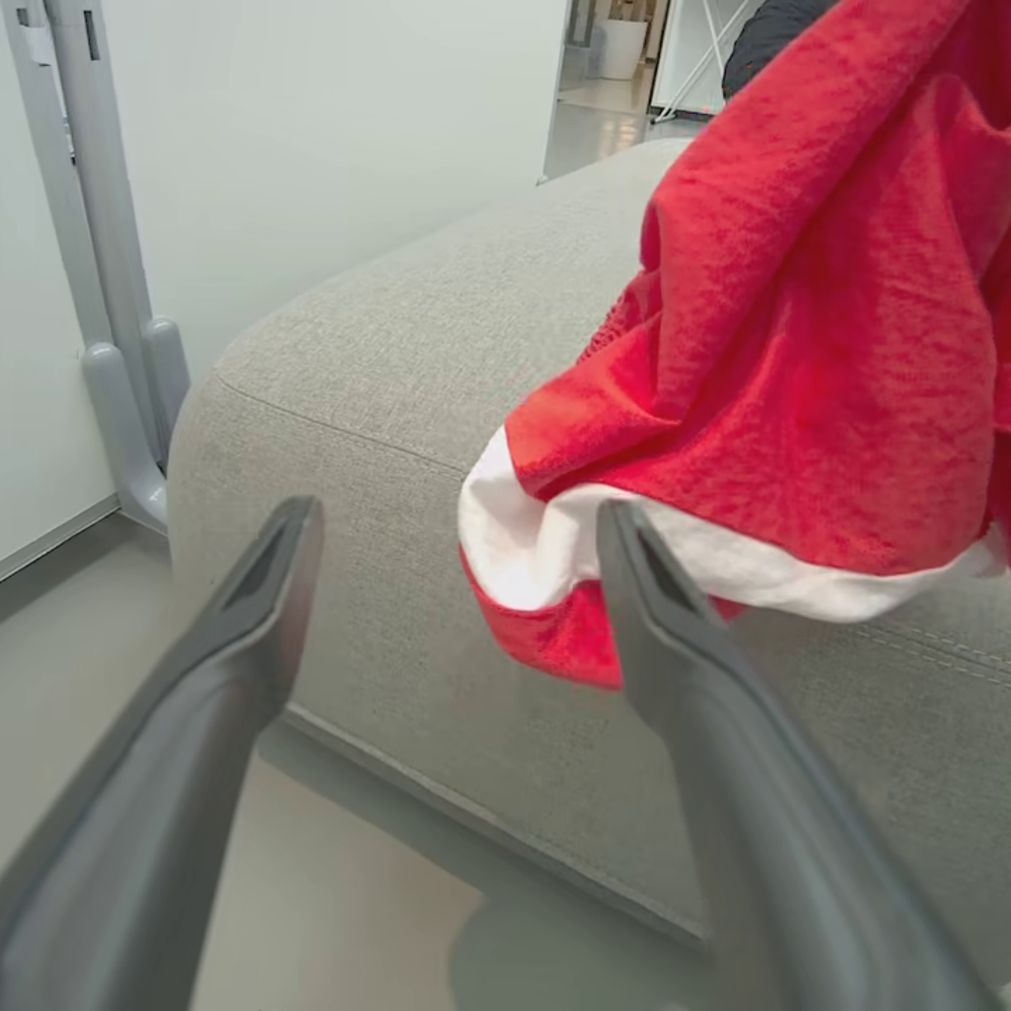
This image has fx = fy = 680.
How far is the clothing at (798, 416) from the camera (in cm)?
18.1
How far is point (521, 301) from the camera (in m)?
0.457
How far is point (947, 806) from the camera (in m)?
0.282
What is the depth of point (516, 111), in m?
1.169
